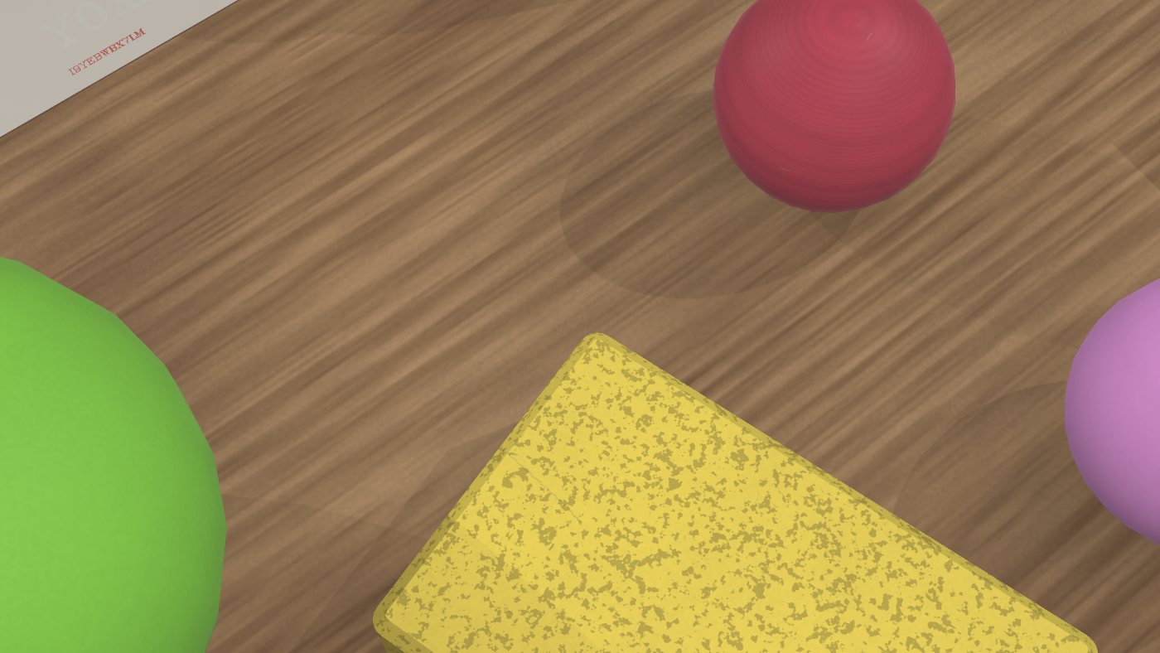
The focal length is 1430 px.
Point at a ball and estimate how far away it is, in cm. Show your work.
Position in the image: (833, 99)
Endpoints: (713, 106), (954, 106)
Span in the image = 954 − 713 = 241 px
Real span ≈ 3.8 cm
Distance = focal length × real span / span in the image = 1430 × 3.8 / 241 = 22.5 cm
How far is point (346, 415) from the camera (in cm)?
23.4
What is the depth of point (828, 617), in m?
0.195
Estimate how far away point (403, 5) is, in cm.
27.1
